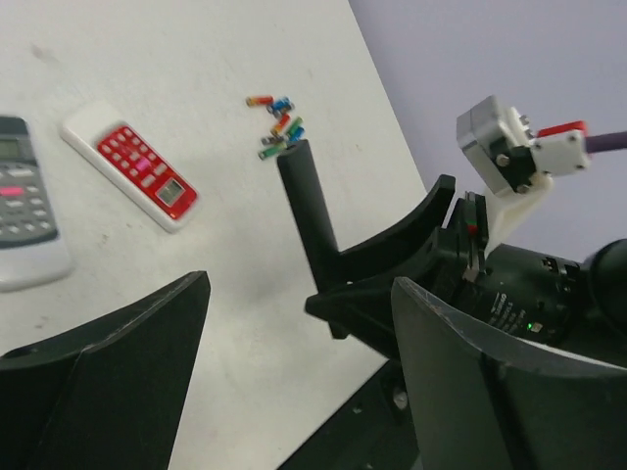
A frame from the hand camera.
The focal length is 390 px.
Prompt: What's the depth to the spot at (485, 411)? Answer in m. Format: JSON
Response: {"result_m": 0.069}

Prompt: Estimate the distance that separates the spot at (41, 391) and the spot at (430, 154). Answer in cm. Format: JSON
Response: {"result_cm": 82.1}

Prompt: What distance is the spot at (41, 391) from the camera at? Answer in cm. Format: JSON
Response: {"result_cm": 6.1}

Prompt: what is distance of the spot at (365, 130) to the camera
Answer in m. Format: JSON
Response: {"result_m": 0.692}

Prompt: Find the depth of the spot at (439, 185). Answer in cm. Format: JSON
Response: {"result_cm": 24.8}

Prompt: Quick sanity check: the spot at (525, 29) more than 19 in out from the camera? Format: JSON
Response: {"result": true}

